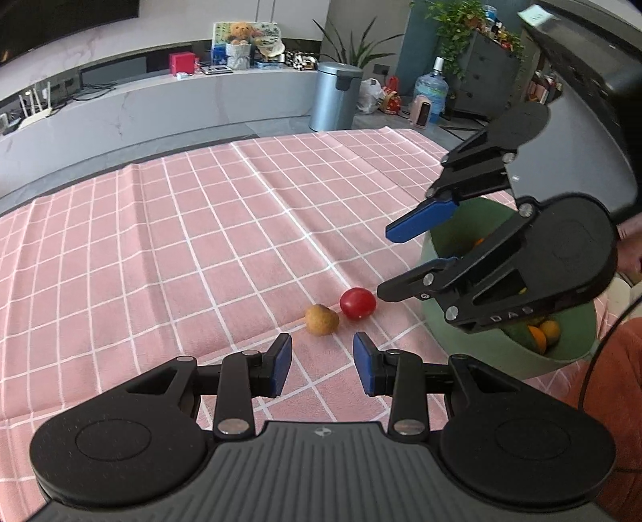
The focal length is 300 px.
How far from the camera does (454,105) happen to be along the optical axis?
2226 mm

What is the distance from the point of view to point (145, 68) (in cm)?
116.7

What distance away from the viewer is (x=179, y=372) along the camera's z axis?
0.277 ft

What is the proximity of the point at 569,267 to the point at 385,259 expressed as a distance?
0.737 ft

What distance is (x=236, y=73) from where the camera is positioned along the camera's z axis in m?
1.281

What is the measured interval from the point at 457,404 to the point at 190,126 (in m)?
1.669

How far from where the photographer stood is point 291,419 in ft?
0.605

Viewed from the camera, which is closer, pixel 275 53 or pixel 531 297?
pixel 531 297

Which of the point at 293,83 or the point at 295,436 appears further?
the point at 293,83

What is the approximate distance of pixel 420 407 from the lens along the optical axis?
2.73 inches

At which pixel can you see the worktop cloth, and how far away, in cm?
(169, 241), 27.6 cm

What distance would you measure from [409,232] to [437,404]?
0.135 m

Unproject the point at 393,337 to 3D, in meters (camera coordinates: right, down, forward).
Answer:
(0.059, 0.059, 0.243)

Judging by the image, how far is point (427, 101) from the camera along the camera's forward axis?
1800 millimetres

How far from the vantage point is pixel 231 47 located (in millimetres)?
1257

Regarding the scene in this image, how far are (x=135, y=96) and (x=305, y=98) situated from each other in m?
0.985

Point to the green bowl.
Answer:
[454,337]

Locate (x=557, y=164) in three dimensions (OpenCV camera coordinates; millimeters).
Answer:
(111, -49, 103)

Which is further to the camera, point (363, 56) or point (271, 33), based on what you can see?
point (363, 56)
